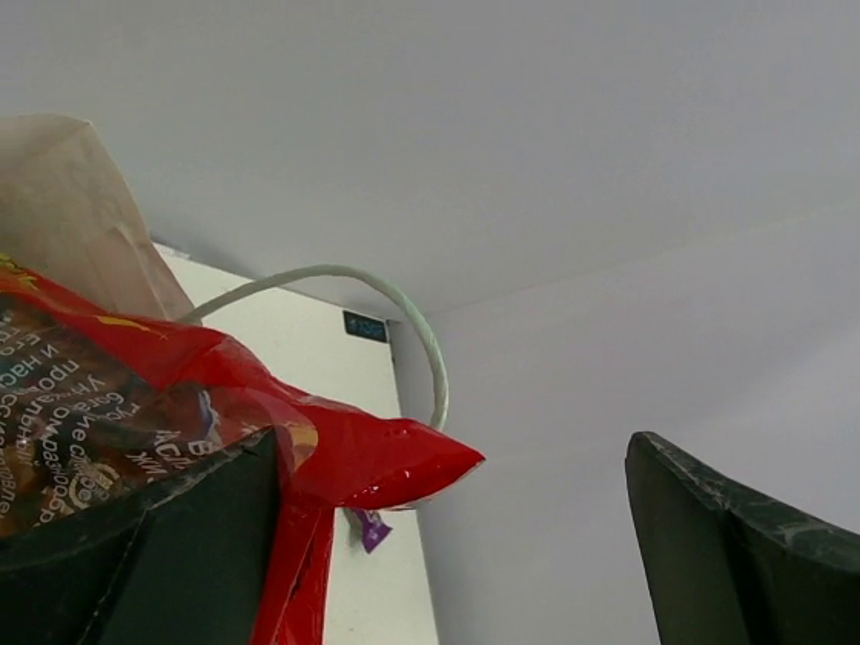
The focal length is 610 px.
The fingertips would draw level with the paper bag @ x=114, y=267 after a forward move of nine centimetres.
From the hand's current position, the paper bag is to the left.
